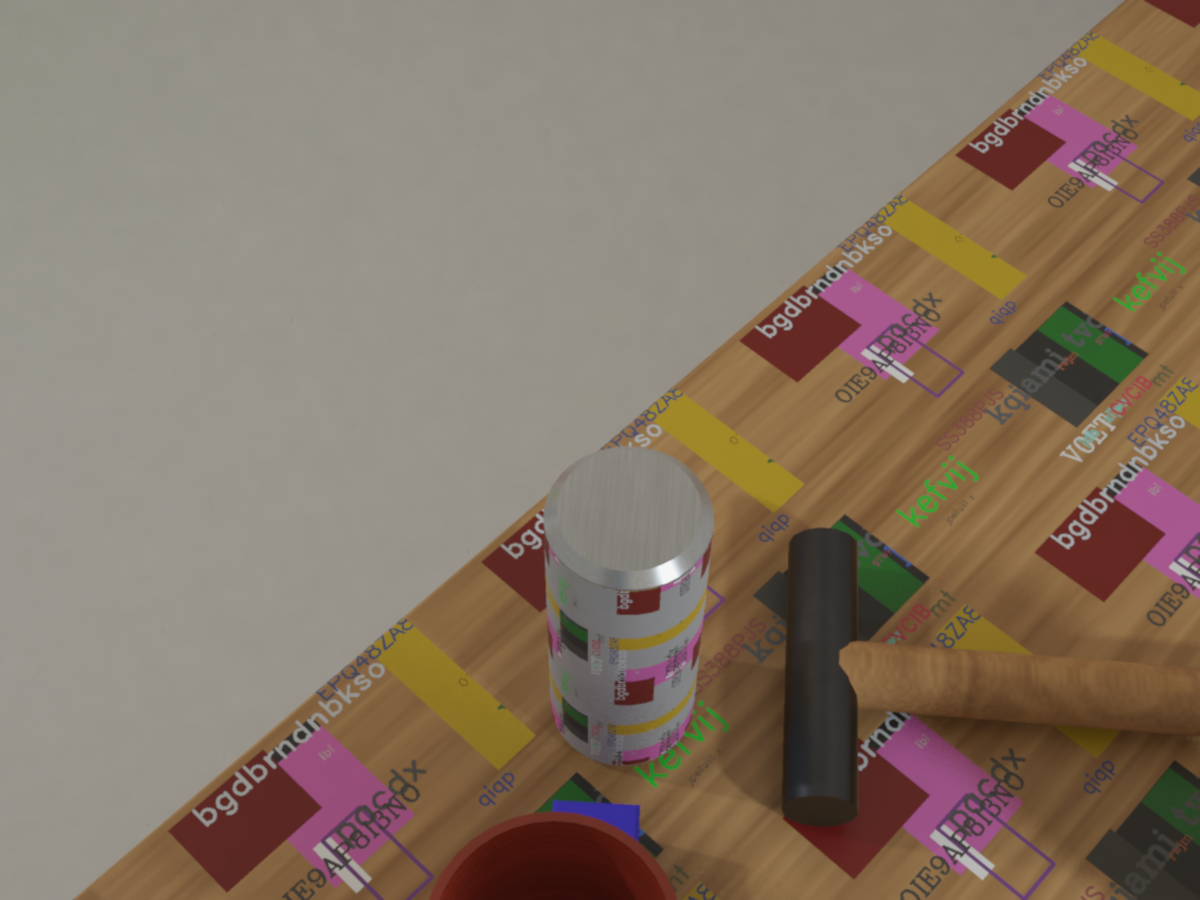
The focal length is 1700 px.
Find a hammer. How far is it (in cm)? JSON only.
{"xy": [930, 684], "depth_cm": 61.6}
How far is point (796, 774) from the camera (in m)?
0.596
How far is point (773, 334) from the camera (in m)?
0.739
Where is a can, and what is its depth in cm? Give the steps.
Location: (625, 601)
Endpoints: (547, 606), (704, 606)
Span in the image = 704 − 547 = 157 px
Actual span ≈ 5.1 cm
Distance from the camera = focal length × actual span ÷ span in the image = 1700 × 5.1 ÷ 157 = 55.2 cm
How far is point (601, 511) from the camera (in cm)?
52.6
